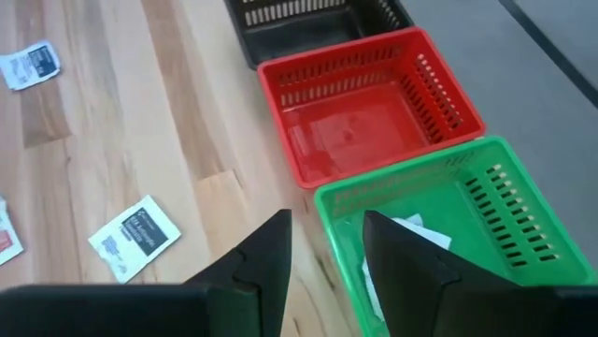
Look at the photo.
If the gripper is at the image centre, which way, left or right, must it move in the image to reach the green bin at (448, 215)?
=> right
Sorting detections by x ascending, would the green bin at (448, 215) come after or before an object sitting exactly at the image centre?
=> after
